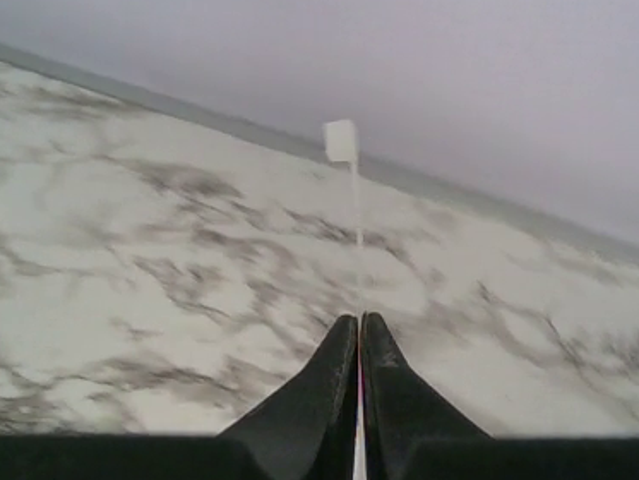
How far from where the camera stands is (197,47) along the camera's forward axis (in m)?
0.61

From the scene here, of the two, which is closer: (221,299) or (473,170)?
(221,299)

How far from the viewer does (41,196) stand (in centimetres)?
55.2

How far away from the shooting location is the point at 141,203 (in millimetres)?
546

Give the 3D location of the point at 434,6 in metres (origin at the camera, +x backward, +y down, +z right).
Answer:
(-0.488, -0.171, 0.084)

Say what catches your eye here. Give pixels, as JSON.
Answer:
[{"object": "thin white zip tie", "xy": [357, 206]}]

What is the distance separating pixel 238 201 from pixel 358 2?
0.591 feet

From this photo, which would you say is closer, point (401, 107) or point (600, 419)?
point (600, 419)

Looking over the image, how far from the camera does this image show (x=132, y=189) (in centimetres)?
55.8

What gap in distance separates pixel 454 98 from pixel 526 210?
4.40 inches

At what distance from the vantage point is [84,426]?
0.41 meters

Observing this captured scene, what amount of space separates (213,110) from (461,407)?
37.3cm

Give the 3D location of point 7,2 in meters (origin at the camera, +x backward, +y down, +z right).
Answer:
(-0.688, -0.234, -0.306)

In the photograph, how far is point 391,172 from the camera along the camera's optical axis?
0.58 meters

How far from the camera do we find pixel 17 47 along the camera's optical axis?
2.368ft

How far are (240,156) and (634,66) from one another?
0.32 m

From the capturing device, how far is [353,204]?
54.6 centimetres

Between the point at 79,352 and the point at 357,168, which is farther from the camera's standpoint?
the point at 357,168
